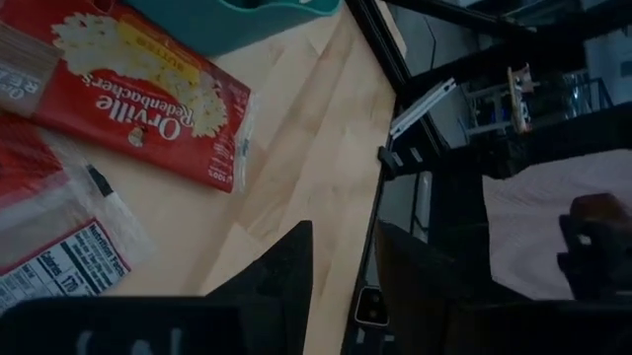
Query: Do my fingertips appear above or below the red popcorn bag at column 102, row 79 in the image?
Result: below
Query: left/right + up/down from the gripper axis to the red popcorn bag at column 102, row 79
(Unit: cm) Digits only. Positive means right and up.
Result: [-14.3, 4.8]
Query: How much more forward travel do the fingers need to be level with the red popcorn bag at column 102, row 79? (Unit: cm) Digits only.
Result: 10.7
